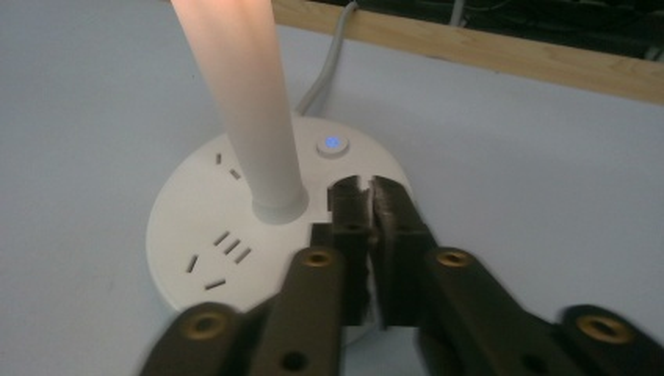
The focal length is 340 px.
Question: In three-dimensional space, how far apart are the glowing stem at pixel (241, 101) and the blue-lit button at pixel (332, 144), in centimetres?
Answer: 7.6 cm

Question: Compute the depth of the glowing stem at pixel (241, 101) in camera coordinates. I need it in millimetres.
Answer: 94 mm

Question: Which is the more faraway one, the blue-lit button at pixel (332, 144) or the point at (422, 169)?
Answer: the point at (422, 169)

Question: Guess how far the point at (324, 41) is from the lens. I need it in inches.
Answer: 11.4 in

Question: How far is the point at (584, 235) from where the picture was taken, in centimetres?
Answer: 16.7 cm

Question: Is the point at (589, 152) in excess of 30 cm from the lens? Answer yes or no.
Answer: no

